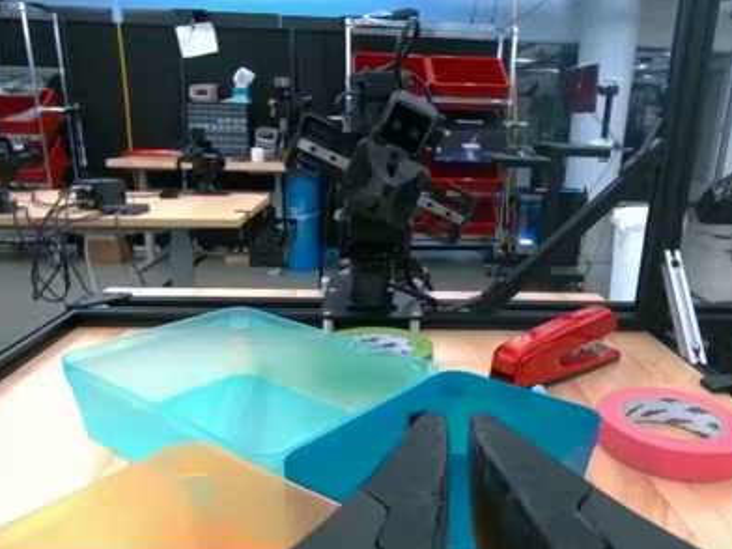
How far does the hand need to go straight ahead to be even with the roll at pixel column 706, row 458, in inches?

around 11.5 inches

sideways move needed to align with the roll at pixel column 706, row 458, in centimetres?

21.0 centimetres to the right

